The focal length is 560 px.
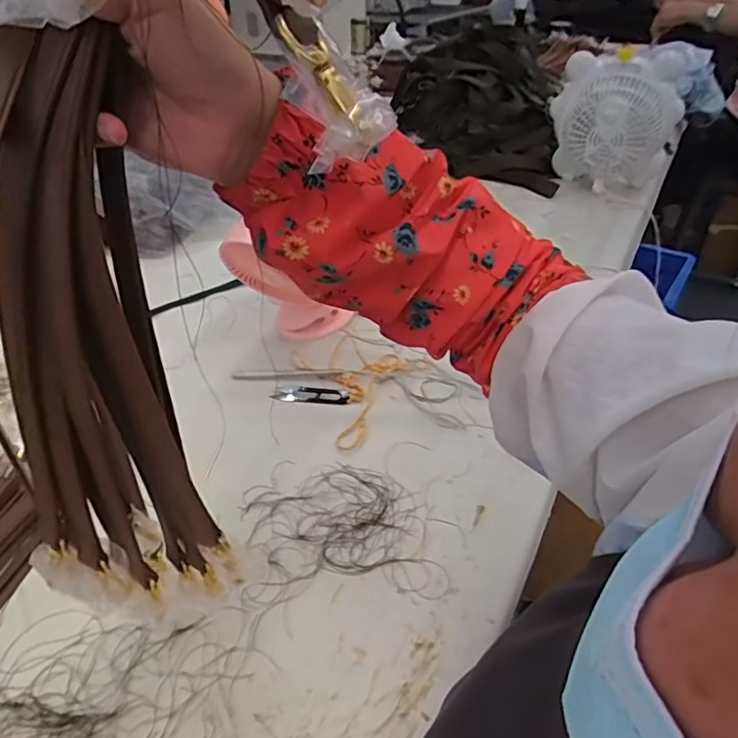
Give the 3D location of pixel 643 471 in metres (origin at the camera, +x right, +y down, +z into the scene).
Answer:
(0.136, 0.051, 0.276)

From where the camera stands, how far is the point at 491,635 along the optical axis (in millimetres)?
463

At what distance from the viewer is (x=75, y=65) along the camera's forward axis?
8.96 inches

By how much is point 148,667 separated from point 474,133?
1.22 metres

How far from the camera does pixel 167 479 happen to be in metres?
0.32

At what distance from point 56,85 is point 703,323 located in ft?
1.06

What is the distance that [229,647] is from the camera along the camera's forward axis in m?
0.47

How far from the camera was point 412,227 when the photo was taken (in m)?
0.30

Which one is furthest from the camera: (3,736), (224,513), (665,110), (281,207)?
(665,110)

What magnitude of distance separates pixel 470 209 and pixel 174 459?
0.727ft

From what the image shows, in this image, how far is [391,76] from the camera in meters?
1.92

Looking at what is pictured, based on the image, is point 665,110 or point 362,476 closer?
point 362,476

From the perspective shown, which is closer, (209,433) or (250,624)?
(250,624)

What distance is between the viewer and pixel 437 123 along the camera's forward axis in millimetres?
1316

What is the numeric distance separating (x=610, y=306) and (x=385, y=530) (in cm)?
32.3

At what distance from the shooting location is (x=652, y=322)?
0.994ft

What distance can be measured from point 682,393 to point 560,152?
3.618 ft

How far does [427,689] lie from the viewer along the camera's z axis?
17.02 inches

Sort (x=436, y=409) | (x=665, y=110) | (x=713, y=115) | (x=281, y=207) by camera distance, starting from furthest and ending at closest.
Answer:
(x=713, y=115)
(x=665, y=110)
(x=436, y=409)
(x=281, y=207)

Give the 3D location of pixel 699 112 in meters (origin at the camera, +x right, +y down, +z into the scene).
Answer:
(0.838, -0.651, 1.415)

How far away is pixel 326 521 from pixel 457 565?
13.5cm

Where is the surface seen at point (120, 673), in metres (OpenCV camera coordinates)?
(-0.200, 0.245, 0.450)

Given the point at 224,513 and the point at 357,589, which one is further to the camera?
the point at 224,513
